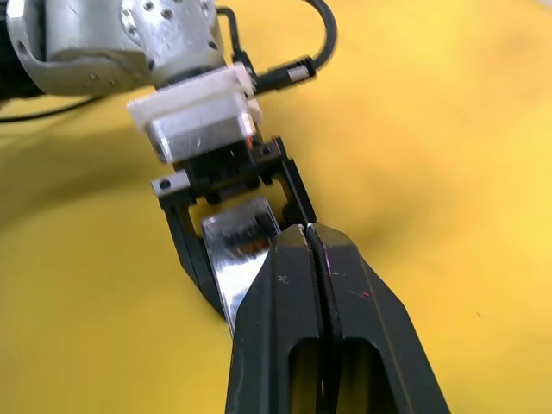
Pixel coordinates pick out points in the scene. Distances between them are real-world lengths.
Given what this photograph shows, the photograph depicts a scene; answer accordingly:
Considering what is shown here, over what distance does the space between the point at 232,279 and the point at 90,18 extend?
0.16m

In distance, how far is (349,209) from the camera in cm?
21.0

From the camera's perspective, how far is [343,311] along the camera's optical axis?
0.199 ft

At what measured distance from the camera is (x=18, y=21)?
18.0 centimetres

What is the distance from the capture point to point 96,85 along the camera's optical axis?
0.663 ft

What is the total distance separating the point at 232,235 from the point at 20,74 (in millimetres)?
157

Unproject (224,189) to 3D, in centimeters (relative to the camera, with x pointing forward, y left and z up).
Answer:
(20.2, 3.1, 0.9)

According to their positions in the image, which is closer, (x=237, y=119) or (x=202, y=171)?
(x=237, y=119)

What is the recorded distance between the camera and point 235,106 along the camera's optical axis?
0.14 metres

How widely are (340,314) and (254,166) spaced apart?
137mm

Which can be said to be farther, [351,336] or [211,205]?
[211,205]

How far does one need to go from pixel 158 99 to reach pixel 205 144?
2.6cm

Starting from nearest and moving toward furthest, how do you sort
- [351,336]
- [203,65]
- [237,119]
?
1. [351,336]
2. [237,119]
3. [203,65]

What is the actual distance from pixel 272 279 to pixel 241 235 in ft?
0.35

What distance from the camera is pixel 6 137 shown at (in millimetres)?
298

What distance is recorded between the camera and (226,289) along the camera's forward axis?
0.543 ft

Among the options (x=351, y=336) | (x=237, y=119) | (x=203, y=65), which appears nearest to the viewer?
(x=351, y=336)

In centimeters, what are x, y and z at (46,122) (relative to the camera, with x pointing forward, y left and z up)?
(30.2, 20.9, 7.5)

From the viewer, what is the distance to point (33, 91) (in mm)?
206

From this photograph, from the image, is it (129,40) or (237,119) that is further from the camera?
(129,40)

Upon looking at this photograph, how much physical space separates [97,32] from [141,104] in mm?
82

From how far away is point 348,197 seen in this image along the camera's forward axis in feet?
0.71

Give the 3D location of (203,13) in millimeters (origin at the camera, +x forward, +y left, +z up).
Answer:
(185, 40, 106)
